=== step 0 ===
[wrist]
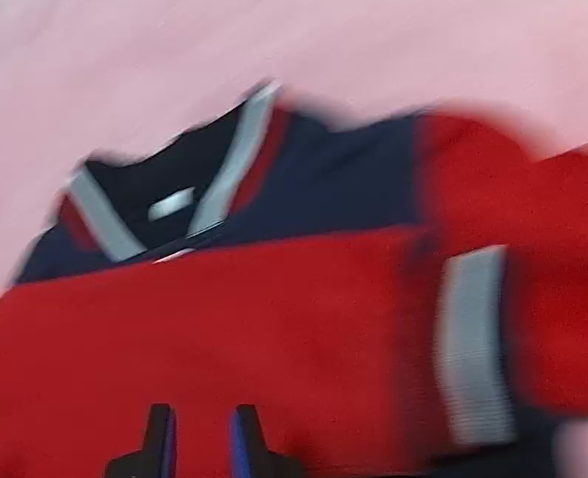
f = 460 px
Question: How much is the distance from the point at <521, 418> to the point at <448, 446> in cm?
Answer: roughly 3.1 cm

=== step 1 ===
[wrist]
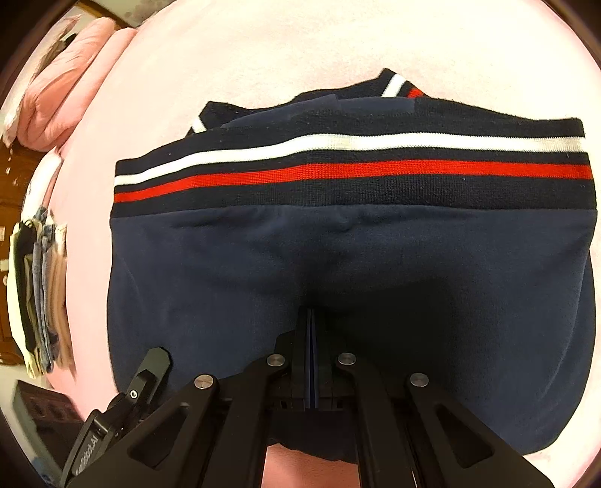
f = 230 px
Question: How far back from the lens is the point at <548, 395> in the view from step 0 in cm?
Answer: Around 15.1 cm.

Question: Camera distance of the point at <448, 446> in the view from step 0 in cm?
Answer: About 15.8 cm from the camera.

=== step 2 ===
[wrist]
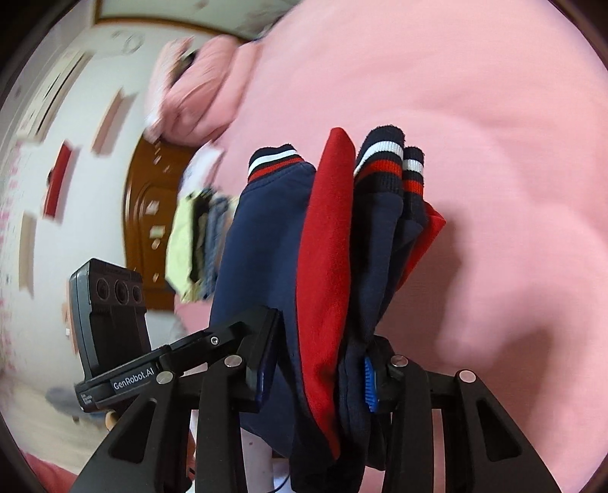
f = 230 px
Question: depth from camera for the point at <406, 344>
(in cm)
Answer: Close to 26.0 cm.

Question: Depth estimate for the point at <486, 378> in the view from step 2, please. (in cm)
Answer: Somewhere near 17.3 cm.

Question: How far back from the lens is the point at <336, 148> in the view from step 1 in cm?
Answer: 11.1 cm, roughly.

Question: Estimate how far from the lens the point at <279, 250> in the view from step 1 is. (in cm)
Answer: Close to 12.2 cm.

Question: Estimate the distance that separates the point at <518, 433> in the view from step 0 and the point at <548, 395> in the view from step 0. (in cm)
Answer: ~1.9 cm

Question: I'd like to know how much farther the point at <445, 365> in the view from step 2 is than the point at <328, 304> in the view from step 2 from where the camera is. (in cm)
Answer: Something like 13.1 cm.

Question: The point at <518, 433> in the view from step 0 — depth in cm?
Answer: That's 15.1 cm.

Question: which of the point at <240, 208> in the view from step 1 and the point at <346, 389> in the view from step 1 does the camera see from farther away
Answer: The point at <240, 208> in the view from step 1, it's more distant.

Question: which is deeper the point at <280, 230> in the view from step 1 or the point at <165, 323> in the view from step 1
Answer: The point at <165, 323> in the view from step 1 is the farther one.

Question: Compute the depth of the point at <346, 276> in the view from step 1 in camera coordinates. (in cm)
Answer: Looks like 11.4 cm.

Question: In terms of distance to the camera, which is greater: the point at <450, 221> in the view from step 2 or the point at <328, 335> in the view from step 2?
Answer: Farther: the point at <450, 221> in the view from step 2

